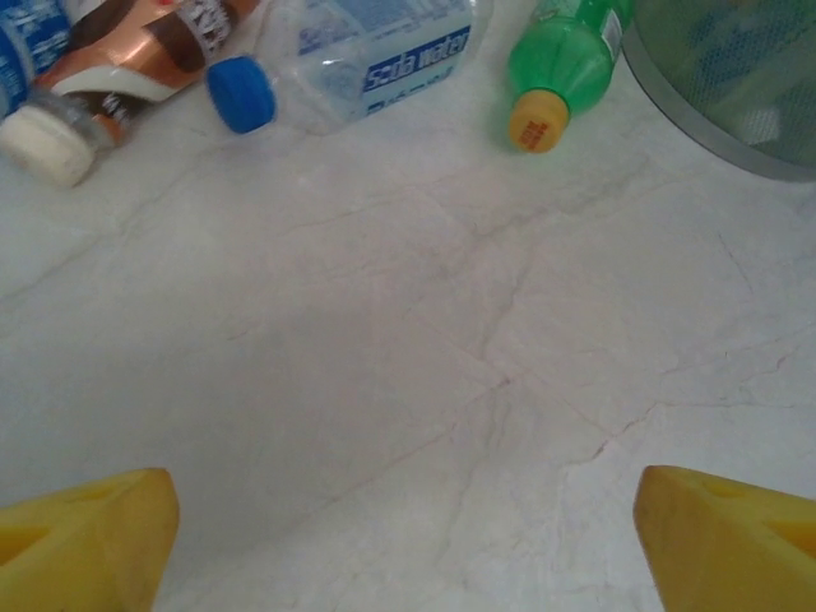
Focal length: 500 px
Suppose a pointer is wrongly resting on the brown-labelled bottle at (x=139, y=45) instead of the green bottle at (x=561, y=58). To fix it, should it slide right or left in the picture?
Right

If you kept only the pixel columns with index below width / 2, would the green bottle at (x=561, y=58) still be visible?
No

